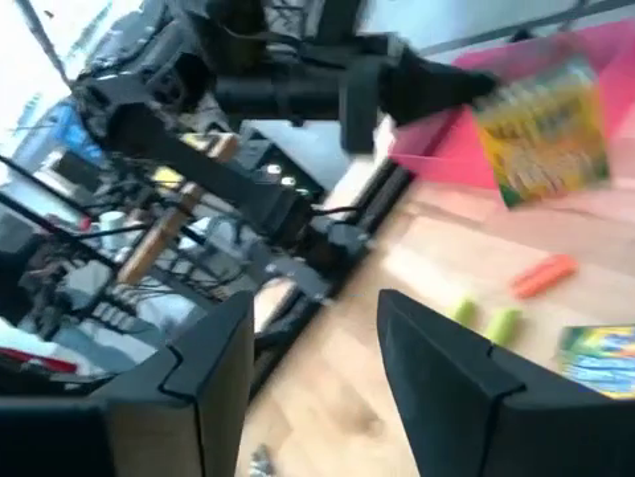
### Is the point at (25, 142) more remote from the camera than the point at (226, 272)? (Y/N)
Y

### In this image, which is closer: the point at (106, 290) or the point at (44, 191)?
The point at (106, 290)

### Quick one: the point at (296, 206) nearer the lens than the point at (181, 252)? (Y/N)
Y

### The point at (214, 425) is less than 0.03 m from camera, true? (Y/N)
N

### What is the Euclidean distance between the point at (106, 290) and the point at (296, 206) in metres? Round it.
About 1.5 m

